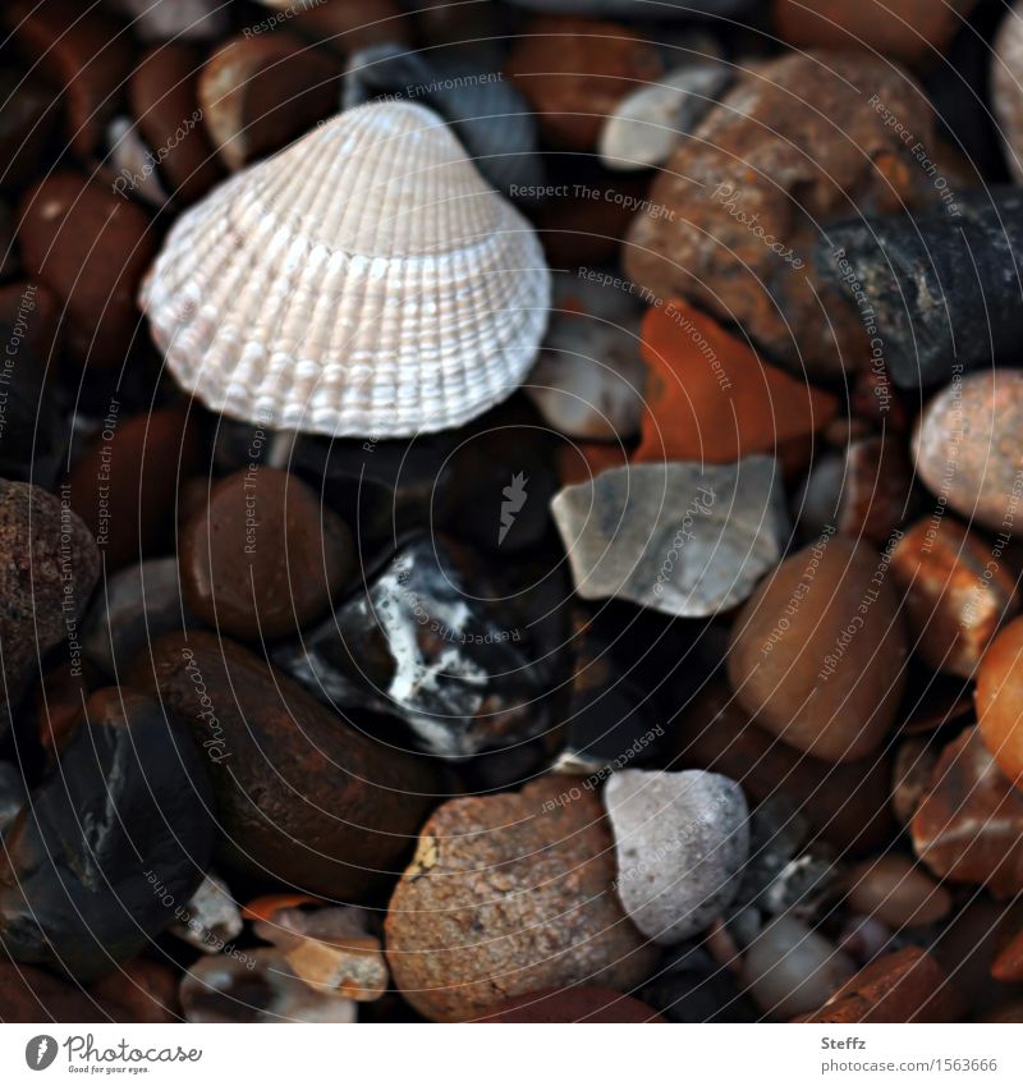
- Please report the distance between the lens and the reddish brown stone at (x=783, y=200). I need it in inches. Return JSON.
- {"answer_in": 5.0}
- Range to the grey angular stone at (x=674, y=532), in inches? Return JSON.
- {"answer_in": 5.0}
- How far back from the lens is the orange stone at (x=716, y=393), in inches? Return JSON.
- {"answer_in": 5.0}
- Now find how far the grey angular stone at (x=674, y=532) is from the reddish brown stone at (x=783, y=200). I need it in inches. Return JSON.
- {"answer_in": 1.2}
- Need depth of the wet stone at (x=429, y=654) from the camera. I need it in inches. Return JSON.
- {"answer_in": 4.8}
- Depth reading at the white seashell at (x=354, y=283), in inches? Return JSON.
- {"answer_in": 4.9}
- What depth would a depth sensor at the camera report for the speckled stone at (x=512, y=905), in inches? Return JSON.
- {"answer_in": 4.6}
